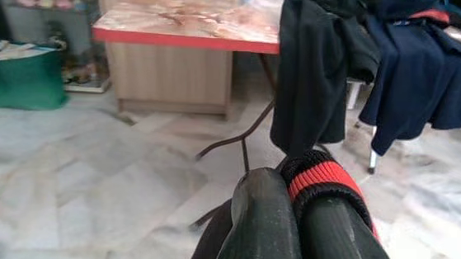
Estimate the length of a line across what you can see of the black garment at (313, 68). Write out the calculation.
Actual size ~ 16.2 cm
Edge pixels: (280, 66), (374, 74)
Apparent size = sqrt((374 - 280)**2 + (74 - 66)**2) = 94 px
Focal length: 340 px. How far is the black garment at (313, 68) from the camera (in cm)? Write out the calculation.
Depth = focal length * actual size / apparent size = 340 * 16.2 / 94 = 58.6 cm
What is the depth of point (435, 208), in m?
1.398
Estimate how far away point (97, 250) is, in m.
1.021
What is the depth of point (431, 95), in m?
0.638
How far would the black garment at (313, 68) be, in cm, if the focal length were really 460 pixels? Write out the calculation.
Depth = focal length * actual size / apparent size = 460 * 16.2 / 94 = 79.3 cm
